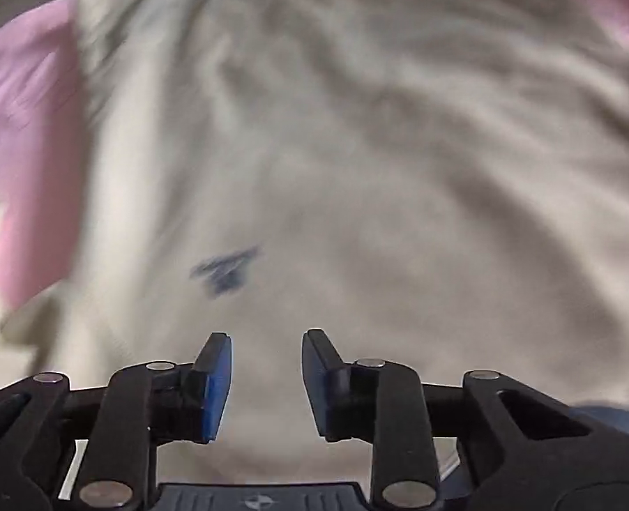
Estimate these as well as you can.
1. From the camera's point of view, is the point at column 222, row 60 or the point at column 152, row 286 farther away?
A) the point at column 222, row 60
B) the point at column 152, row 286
A
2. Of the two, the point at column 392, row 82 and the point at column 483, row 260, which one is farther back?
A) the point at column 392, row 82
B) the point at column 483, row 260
A
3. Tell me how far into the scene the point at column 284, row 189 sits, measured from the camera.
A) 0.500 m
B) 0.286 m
B
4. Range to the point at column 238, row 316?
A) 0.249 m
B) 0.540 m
A
